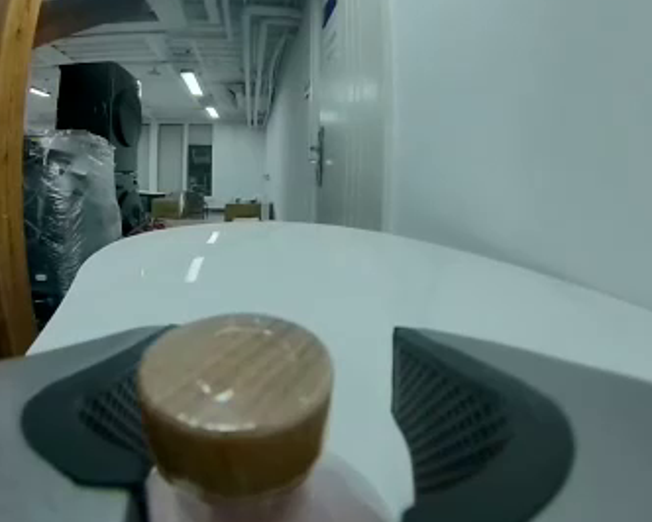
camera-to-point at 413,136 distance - 0.58 metres
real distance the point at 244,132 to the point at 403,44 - 2.57 metres
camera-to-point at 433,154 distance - 0.53 metres
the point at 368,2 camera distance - 0.63 metres
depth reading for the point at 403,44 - 0.54 metres
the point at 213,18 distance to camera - 1.41 metres
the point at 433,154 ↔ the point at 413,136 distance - 0.08 metres
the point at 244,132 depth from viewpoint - 2.75 metres
